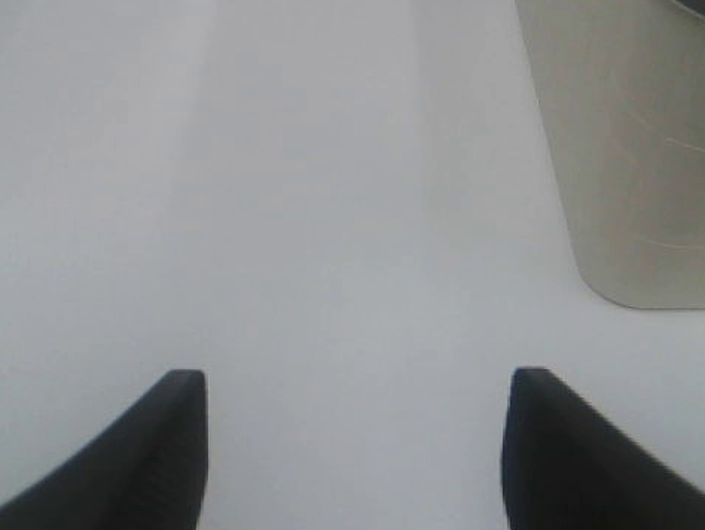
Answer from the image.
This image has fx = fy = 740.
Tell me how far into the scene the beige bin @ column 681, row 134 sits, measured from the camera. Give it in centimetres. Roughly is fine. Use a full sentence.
The beige bin @ column 681, row 134 is at a depth of 31 centimetres.
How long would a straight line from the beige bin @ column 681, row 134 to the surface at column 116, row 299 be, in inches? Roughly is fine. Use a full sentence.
Measured point to point, the beige bin @ column 681, row 134 and the surface at column 116, row 299 are 12 inches apart.
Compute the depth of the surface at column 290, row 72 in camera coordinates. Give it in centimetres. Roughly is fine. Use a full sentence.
The surface at column 290, row 72 lies at roughly 55 centimetres from the camera.
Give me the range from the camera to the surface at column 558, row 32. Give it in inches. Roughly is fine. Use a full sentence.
The distance between the lens and the surface at column 558, row 32 is 18 inches.
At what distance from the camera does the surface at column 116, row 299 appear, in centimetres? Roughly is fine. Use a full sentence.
From the lens, the surface at column 116, row 299 is about 44 centimetres away.
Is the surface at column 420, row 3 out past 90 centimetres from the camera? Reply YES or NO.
NO
